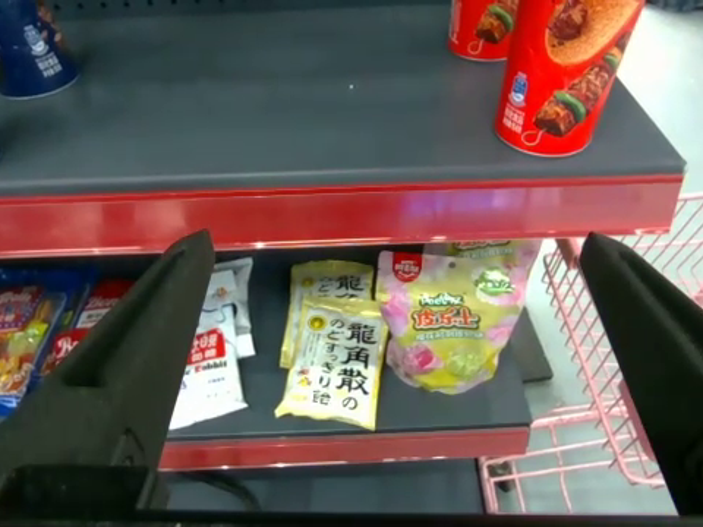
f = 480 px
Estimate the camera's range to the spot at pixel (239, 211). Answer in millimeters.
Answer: About 314 millimeters
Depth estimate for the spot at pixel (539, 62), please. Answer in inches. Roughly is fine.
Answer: About 11 inches
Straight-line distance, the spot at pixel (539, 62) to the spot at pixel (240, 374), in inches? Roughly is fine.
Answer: About 22 inches
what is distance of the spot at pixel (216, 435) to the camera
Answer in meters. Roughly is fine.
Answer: About 0.63 meters
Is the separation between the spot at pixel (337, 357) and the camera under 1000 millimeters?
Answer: Yes
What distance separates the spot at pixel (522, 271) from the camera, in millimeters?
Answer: About 548 millimeters
